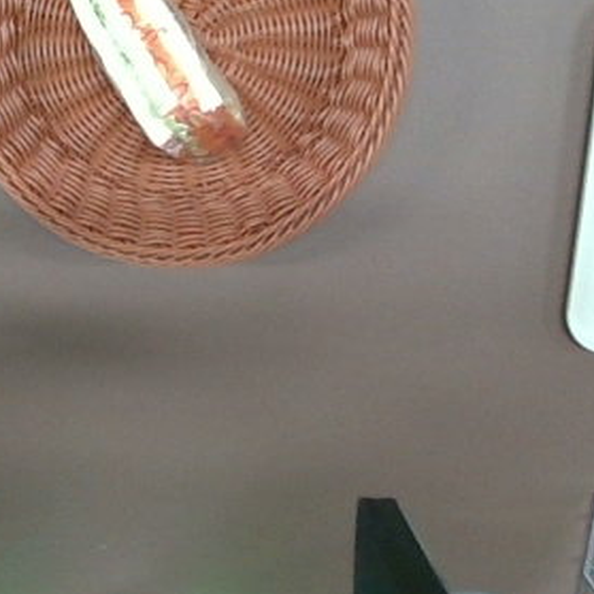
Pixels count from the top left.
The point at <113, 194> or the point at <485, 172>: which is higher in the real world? point at <113, 194>
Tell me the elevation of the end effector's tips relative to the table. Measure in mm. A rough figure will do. 441
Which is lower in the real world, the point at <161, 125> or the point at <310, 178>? point at <310, 178>
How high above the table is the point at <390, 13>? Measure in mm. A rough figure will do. 58
